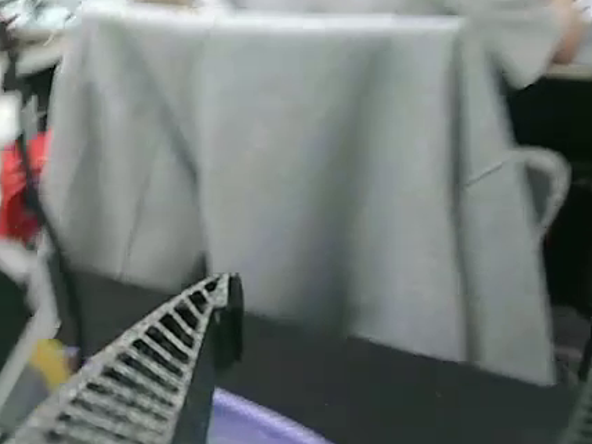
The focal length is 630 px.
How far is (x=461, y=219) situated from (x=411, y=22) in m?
0.187

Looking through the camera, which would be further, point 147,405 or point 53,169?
point 53,169

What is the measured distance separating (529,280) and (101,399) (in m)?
0.561

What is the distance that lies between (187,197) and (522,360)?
1.247ft

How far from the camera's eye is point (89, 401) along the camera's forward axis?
0.308ft

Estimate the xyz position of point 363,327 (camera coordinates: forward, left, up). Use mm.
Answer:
(638, -67, -105)

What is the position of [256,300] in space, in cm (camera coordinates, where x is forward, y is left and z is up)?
(64.7, 4.0, -8.0)

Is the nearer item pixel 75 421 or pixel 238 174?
pixel 75 421

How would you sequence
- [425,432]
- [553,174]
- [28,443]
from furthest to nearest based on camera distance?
[553,174], [425,432], [28,443]

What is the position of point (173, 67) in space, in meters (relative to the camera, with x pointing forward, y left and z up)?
(0.635, 0.126, 0.159)

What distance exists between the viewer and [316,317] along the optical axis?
2.141 ft

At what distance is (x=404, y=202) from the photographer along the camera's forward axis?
0.581 meters

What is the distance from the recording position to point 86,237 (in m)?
0.708

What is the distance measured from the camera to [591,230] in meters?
1.693

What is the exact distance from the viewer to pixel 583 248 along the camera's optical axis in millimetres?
1722

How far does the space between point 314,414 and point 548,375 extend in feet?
0.959

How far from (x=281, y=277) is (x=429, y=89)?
0.236m

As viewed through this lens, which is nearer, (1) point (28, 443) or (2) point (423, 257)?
(1) point (28, 443)

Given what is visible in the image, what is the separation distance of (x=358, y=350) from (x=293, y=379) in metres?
0.057

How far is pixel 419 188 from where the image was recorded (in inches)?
22.51

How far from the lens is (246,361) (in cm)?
48.3

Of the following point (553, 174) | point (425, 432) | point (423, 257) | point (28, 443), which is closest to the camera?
point (28, 443)

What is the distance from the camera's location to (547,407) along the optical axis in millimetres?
432
